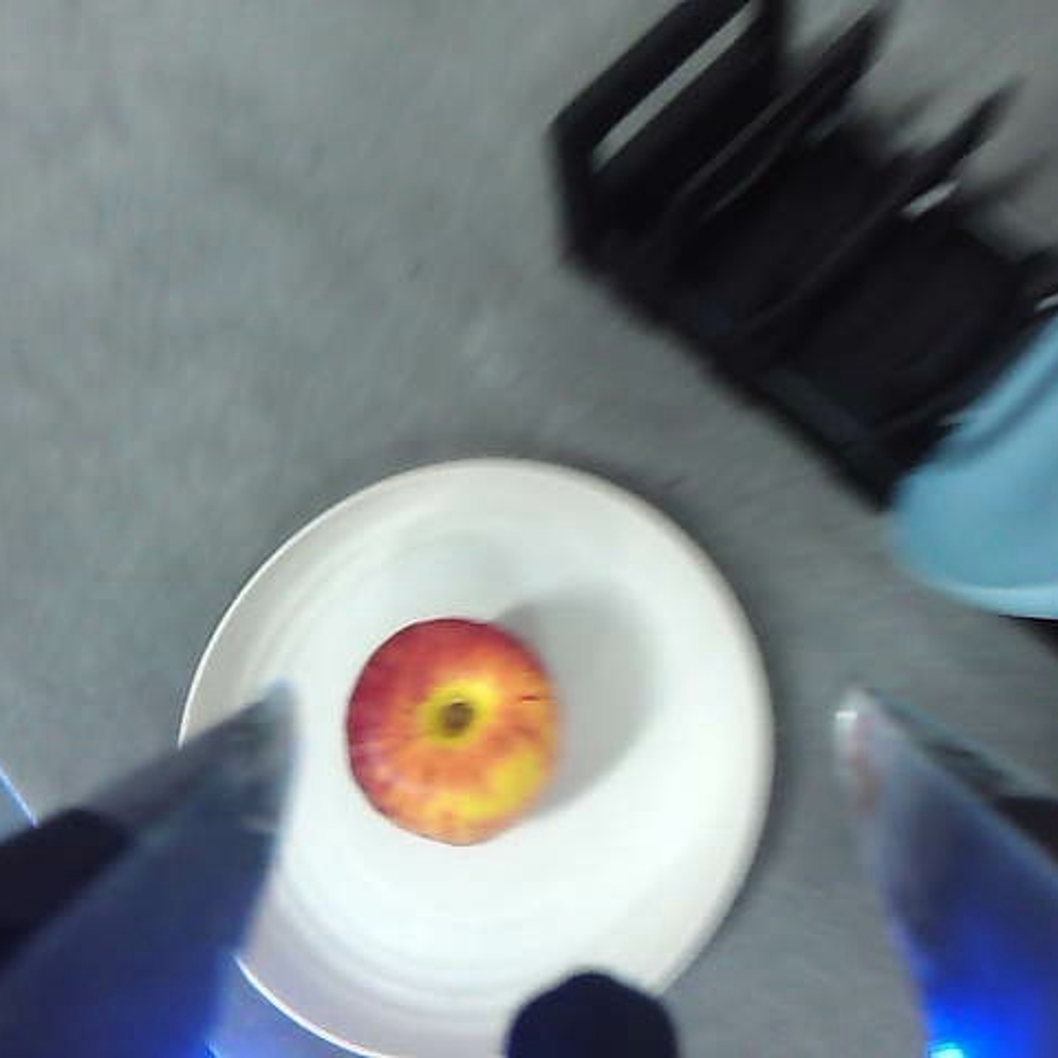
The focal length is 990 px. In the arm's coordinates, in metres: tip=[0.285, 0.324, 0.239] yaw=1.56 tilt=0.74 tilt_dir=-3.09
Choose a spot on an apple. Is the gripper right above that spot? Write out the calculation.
Apple: pixel (455, 728)
Going straight down, the gripper lands at: (602, 837)
Gap right in the image ≈ -0.042 m
Gap up in the image ≈ 0.027 m
Image right, in the arm's axes = (cos(yaw), sin(yaw)) = (cos(1.56), sin(1.56)) = (0.011, 1.000)
Image up, in the arm's axes = (-sin(yaw), cos(yaw)) = (-1.000, 0.011)
Move = gap right × image right + gap up × image up = -0.042 × (0.011, 1.000) + 0.027 × (-1.000, 0.011) = (-0.027, -0.042) m
New position = tip + move = (0.285, 0.324) + (-0.027, -0.042) = (0.258, 0.282) m
Distance to move = √((-0.027)² + (-0.042)²) = 0.050 m
Lined up (within 0.02 m)? 0.050 ≥ 0.02, so no
